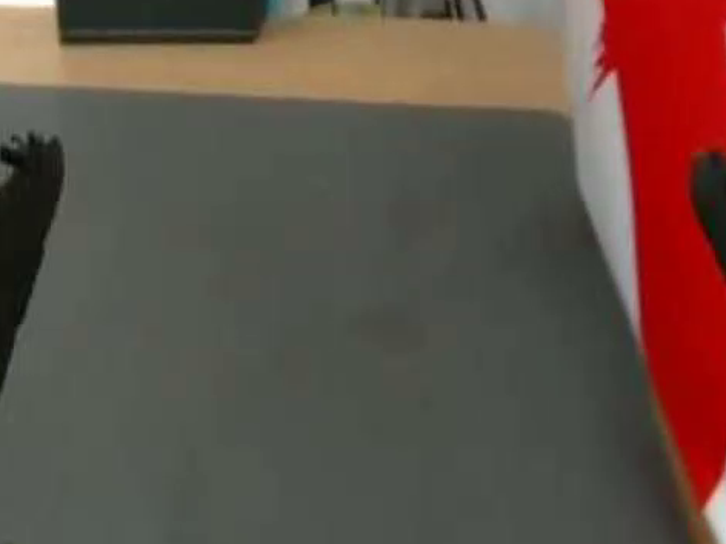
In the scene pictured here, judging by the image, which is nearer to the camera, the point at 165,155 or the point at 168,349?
the point at 168,349

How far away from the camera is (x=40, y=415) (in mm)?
306

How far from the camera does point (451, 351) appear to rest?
34.8cm

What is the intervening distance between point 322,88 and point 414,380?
0.34 metres

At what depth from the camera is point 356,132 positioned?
54.9cm

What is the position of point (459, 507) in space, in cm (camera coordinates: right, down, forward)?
(3.3, 6.2, 27.7)

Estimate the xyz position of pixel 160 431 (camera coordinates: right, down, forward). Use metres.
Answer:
(-0.082, 0.048, 0.303)

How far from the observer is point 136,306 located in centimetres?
36.7

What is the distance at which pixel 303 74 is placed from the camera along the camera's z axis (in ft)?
2.16

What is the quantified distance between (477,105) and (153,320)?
0.33m

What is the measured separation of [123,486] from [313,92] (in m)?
0.38

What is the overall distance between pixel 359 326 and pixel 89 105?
336 millimetres

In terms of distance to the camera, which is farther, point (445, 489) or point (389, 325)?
point (389, 325)

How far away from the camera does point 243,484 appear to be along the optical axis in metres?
0.28

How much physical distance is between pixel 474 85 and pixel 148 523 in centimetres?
44.3

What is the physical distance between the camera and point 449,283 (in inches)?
15.42

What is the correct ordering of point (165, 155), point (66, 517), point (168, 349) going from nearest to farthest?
point (66, 517), point (168, 349), point (165, 155)

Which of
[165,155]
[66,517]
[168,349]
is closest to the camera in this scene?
[66,517]

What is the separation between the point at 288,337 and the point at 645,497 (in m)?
0.16

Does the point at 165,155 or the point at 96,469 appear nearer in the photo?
the point at 96,469

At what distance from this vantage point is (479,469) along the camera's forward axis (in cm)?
29.1

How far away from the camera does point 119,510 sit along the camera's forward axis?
10.72 inches

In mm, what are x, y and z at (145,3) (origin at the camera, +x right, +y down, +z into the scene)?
(-217, -200, 717)
